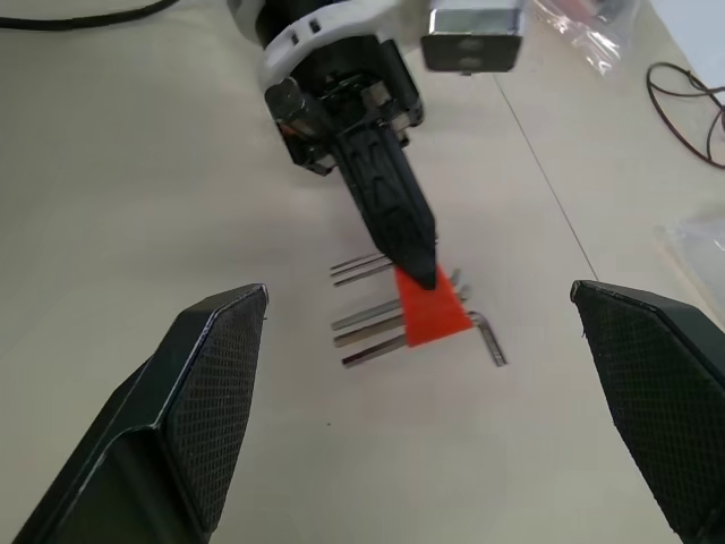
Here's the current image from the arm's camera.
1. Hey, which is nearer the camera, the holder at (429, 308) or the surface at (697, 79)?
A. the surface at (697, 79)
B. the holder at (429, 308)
B. the holder at (429, 308)
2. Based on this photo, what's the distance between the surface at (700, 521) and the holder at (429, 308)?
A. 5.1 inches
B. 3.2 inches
A. 5.1 inches
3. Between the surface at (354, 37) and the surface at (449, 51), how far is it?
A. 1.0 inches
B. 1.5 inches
B. 1.5 inches
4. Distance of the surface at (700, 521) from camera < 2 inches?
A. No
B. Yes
A. No
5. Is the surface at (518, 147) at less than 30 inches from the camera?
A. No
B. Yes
B. Yes
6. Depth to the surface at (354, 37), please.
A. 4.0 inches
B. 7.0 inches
B. 7.0 inches
